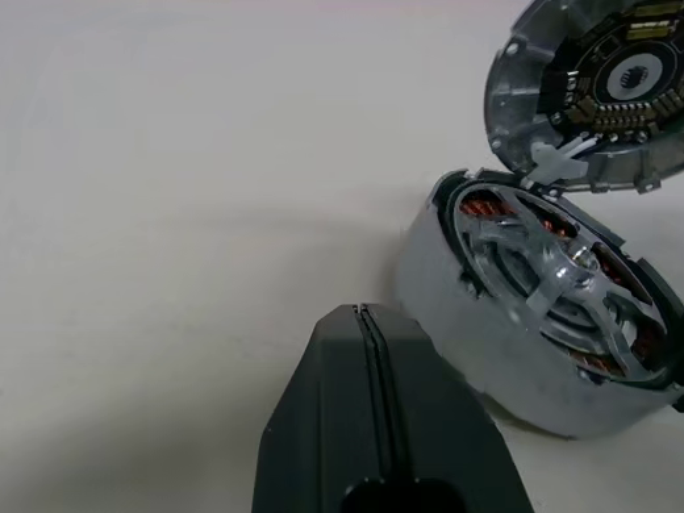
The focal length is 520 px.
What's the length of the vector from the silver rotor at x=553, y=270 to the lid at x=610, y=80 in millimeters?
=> 60 millimetres
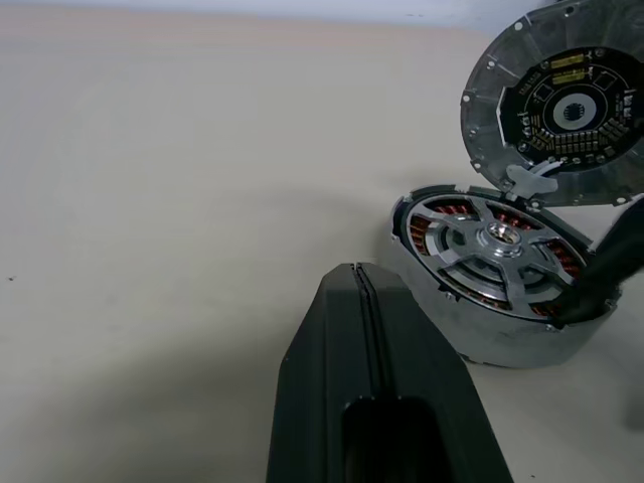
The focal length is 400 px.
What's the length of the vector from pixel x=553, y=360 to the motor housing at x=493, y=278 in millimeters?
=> 36 millimetres
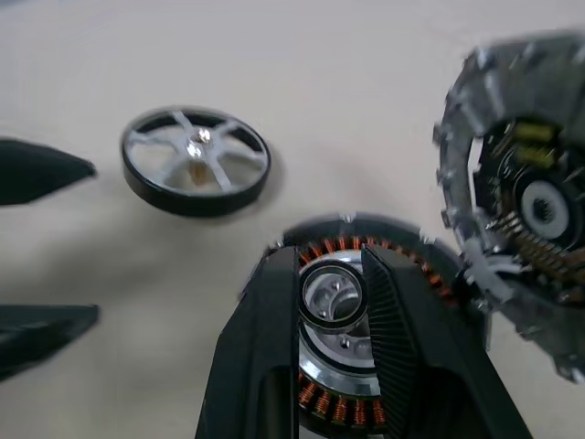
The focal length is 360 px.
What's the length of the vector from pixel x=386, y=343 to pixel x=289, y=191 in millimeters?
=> 145 millimetres
